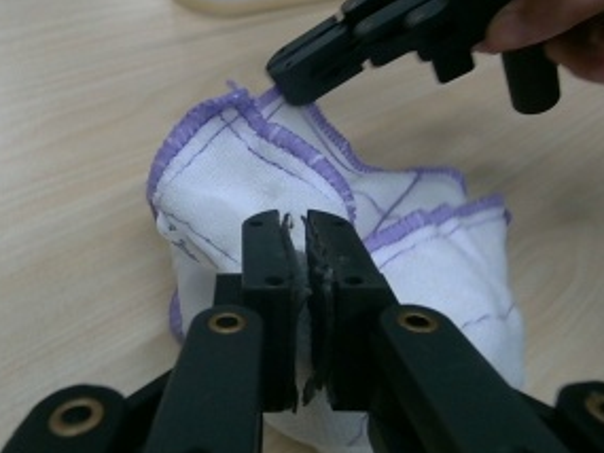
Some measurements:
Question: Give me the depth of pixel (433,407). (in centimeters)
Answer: 6 cm

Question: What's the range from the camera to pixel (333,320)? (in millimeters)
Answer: 81 mm

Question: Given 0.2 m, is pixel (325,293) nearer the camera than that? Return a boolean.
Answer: True

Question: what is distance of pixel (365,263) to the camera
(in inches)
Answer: 3 in

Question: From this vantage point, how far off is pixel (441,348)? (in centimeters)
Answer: 7 cm

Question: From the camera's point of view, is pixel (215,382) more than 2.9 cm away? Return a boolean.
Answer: True

